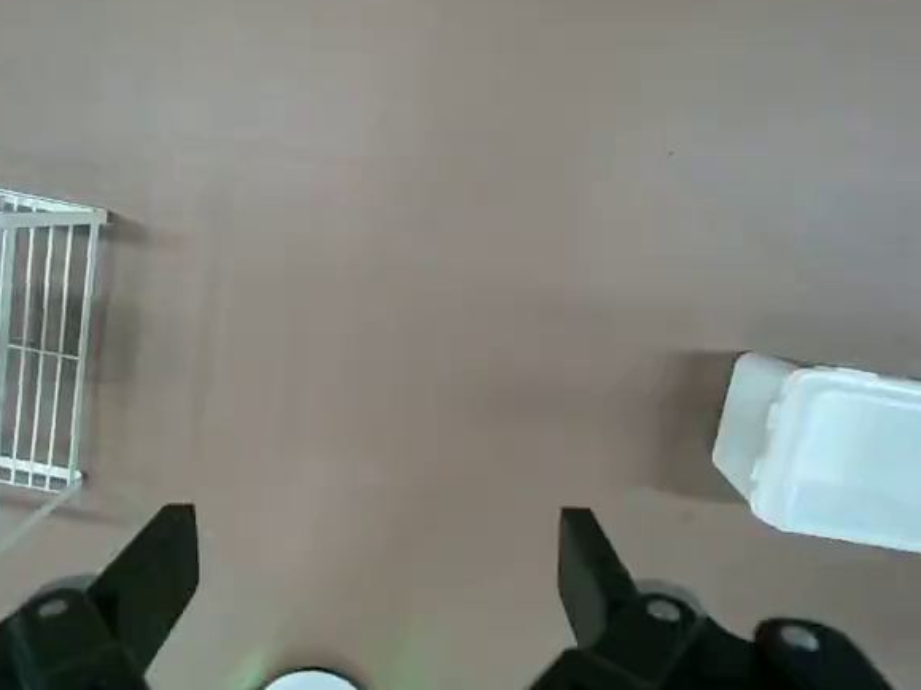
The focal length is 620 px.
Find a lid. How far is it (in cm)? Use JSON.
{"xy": [837, 471], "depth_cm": 53.3}
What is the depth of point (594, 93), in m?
0.61
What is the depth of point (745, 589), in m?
0.70
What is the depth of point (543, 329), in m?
0.65
